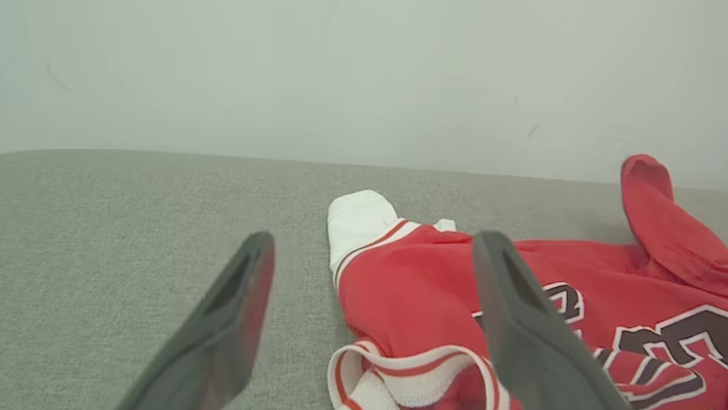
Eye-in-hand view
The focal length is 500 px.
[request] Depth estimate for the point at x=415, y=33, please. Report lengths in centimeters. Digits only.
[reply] 56.1
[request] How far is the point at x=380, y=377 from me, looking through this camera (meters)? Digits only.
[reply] 0.202
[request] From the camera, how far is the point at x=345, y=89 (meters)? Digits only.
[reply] 0.585
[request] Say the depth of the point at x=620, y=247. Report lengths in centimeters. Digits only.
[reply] 33.2
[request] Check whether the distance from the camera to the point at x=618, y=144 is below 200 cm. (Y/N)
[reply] Y
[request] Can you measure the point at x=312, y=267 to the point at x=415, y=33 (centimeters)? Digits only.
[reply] 36.1
